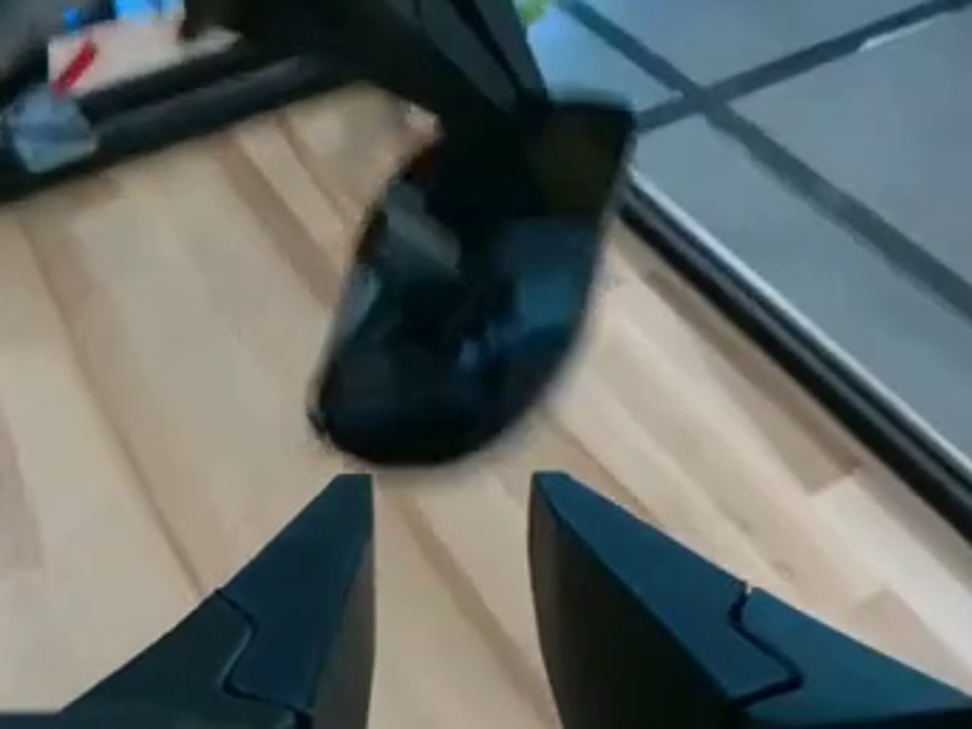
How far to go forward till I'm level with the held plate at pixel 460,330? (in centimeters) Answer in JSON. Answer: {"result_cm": 11.5}
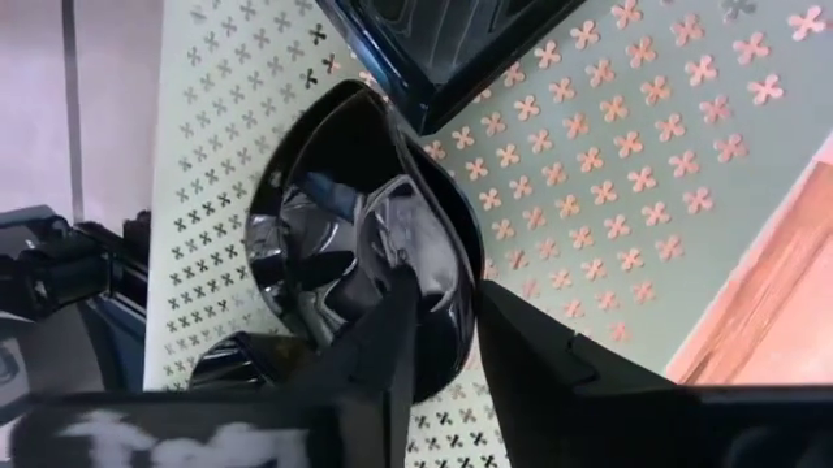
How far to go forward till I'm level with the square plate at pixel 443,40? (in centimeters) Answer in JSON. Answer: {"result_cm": 3.8}
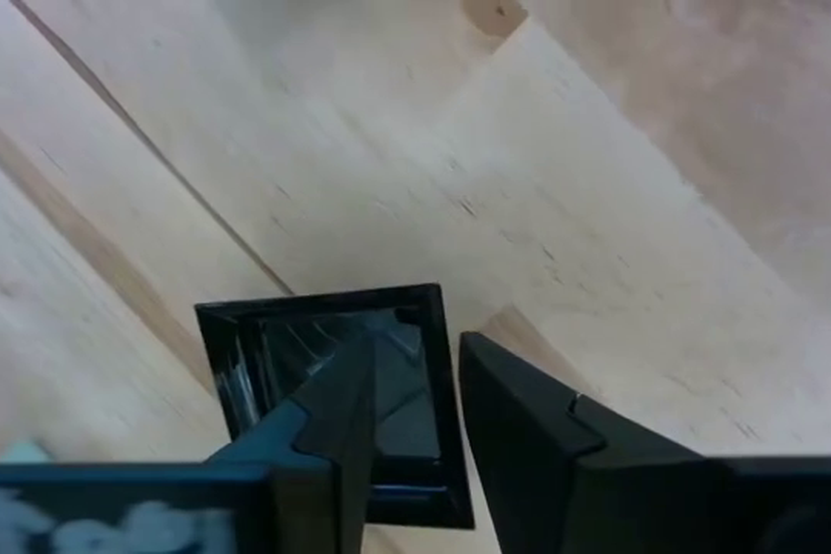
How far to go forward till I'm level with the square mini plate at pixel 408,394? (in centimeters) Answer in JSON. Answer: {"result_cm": 0.9}
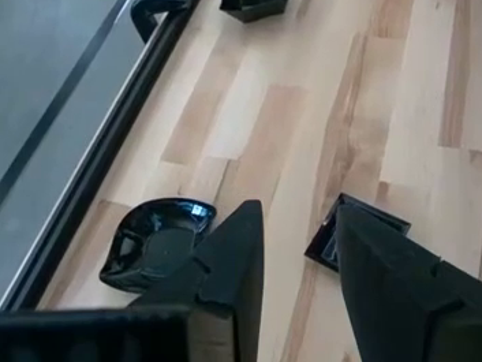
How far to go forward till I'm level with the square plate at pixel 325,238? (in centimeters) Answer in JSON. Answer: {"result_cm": 21.5}
